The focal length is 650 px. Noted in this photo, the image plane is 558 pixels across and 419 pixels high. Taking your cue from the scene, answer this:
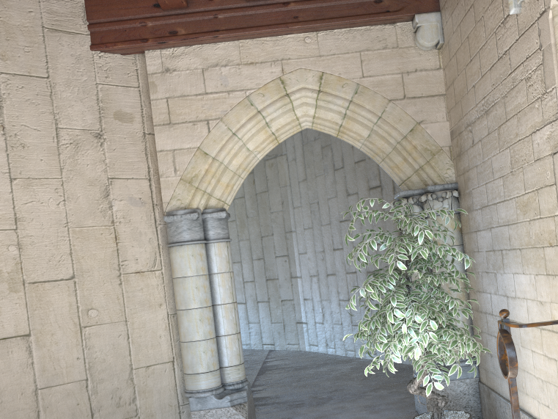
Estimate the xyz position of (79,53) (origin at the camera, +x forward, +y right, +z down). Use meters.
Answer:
(4.69, -1.37, -1.06)

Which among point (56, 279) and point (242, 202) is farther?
point (242, 202)

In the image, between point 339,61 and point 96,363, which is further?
point 339,61

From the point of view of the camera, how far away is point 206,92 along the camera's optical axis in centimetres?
481

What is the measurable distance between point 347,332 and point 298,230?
1.79m

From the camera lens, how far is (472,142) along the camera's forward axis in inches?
163

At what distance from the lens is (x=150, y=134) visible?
494 centimetres

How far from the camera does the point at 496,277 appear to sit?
152 inches

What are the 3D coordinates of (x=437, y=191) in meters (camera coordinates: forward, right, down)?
(4.64, 1.14, -0.13)

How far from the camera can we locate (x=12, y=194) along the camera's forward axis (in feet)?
13.9

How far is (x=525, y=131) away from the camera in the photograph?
3170 mm

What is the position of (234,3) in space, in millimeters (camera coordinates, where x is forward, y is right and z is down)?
(4726, -308, -1436)

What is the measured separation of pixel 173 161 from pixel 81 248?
0.89 meters

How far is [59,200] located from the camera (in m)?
4.43

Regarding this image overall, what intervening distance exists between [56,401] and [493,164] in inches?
123

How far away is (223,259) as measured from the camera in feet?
15.9

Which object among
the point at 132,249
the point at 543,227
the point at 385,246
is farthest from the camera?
the point at 132,249

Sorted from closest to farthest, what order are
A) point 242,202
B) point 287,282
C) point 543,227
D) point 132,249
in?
point 543,227 < point 132,249 < point 287,282 < point 242,202

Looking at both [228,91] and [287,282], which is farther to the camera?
[287,282]

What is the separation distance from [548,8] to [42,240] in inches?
128

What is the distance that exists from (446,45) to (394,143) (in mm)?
761

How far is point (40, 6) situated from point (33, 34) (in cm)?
21

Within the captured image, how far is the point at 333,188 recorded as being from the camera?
8521 millimetres
